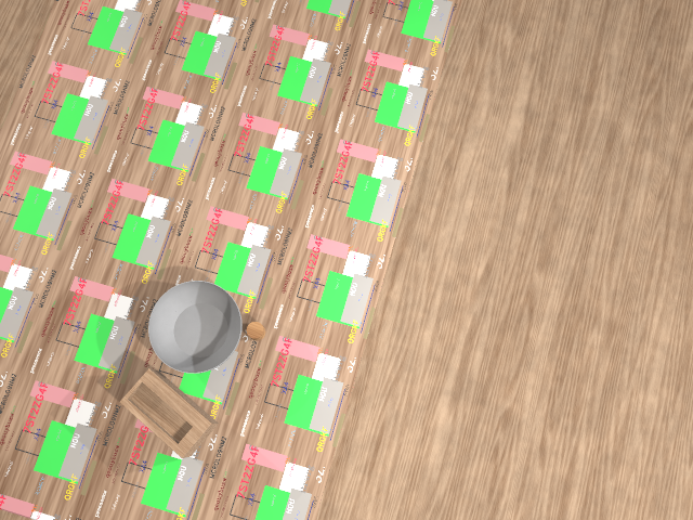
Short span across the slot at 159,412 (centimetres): 3
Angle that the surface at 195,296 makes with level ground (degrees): 45
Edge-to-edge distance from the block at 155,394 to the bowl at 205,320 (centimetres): 2
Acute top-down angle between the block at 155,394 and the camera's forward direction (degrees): 51
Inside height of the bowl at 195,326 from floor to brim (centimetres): 5
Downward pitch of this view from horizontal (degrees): 77
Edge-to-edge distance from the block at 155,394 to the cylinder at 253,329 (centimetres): 13
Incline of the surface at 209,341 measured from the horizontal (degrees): 0
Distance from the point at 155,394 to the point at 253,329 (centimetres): 17
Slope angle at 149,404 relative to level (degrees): 0
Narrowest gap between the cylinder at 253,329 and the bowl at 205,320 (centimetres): 1
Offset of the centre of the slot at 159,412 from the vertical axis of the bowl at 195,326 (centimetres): 14
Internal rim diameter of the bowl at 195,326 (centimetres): 14
